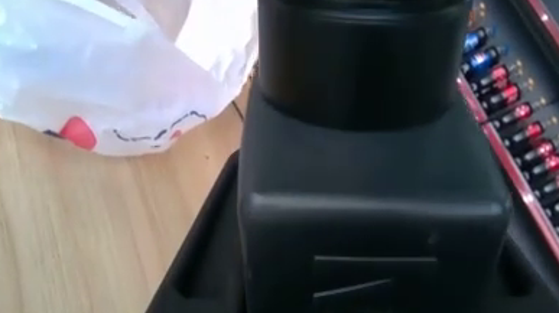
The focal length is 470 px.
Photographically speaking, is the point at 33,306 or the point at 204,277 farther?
the point at 33,306

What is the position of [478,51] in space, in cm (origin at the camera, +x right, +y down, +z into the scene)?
(75.7, -39.8, 177.2)

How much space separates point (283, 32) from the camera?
0.067 meters

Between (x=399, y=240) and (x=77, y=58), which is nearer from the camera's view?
(x=399, y=240)

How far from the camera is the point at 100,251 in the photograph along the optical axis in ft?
0.760

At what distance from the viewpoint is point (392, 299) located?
6.5 centimetres

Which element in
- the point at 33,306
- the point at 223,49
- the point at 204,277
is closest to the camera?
the point at 204,277

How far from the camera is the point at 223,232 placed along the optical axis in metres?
0.092

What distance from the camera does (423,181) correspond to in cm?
6.1

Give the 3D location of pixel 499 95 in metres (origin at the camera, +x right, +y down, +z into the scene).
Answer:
(0.806, -0.221, 1.705)

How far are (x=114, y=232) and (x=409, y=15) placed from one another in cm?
21.8

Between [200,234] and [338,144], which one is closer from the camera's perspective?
[338,144]

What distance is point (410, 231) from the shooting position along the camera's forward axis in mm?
58

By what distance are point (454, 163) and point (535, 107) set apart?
1.986 m

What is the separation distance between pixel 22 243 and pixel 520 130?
69.37 inches

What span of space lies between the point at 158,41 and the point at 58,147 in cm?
7.6

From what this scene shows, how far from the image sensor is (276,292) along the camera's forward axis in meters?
0.065

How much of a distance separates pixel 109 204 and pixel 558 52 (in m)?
1.857

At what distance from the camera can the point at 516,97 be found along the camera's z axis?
5.502 feet

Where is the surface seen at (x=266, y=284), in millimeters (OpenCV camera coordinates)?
(-2, 18, 64)

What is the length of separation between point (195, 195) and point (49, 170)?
0.119 meters

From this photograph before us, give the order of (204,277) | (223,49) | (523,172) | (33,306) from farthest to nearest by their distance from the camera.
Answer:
(523,172)
(223,49)
(33,306)
(204,277)

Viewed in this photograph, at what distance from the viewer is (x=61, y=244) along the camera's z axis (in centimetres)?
21.3
